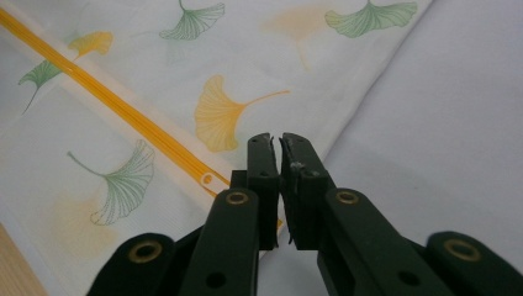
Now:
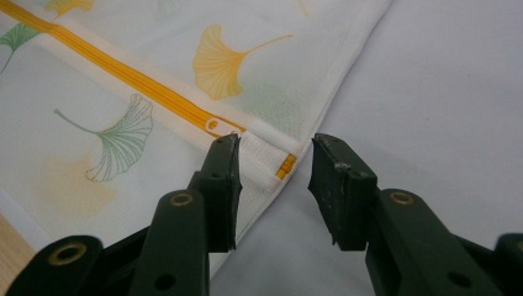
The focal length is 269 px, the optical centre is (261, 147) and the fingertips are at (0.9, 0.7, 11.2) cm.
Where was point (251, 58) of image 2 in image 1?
[249, 111]
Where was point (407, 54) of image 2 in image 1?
[402, 117]
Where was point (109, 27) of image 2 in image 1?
[122, 70]
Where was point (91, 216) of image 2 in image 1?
[93, 257]
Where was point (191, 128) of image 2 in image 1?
[188, 180]
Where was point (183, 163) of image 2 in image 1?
[178, 213]
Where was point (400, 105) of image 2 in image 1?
[390, 171]
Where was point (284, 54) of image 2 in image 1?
[281, 109]
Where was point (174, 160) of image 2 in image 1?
[170, 210]
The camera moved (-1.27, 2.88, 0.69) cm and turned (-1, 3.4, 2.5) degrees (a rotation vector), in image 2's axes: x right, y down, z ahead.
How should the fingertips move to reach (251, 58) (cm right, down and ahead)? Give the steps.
Same point in image 1: (249, 111)
Lens distortion: small
With the camera's turn undone = (249, 111) rotated by (1, -3.4, -2.5) degrees = (231, 107)
Shift in y = 107 − 58 = 49 px
Pixels from centre = 107 − 147 = -40 px
Depth = (focal length × move down − pixels from centre × move ahead) ÷ shift = (269 × 2.88 − (-40) × 0.69) ÷ 49 = (774.72 − (-27.6)) ÷ 49 = 802.32 ÷ 49 = 16.4 cm
Right of the camera = (x − centre x) × depth ÷ focal length = (251 − 261) × 16.4 ÷ 269 = -0.6 cm
Down from the camera = (y − centre y) × depth ÷ focal length = (58 − 147) × 16.4 ÷ 269 = -5.4 cm
From the fingertips = (right, down, depth) − fingertips = (-0.6, -5.4, 16.4) − (0.9, 0.7, 11.2) = (-1.5, -6.1, 5.2) cm
Between the fingers? no
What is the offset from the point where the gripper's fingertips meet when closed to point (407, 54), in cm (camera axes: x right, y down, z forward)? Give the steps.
Same point in image 1: (402, 117)
Lens distortion: small
With the camera's turn undone = (402, 117) rotated by (1, -3.4, -2.5) degrees = (381, 108)
Shift in y = 108 − 54 = 54 px
Pixels from centre = 108 − 147 = -39 px
Depth = (focal length × move down − pixels from centre × move ahead) ÷ shift = (269 × 2.88 − (-39) × 0.69) ÷ 54 = (774.72 − (-26.91)) ÷ 54 = 801.63 ÷ 54 = 14.8 cm
Right of the camera = (x − centre x) × depth ÷ focal length = (407 − 261) × 14.8 ÷ 269 = 8.0 cm
Down from the camera = (y − centre y) × depth ÷ focal length = (54 − 147) × 14.8 ÷ 269 = -5.1 cm
From the fingertips = (right, down, depth) − fingertips = (8.0, -5.1, 14.8) − (0.9, 0.7, 11.2) = (7.1, -5.8, 3.6) cm
Between the fingers? no
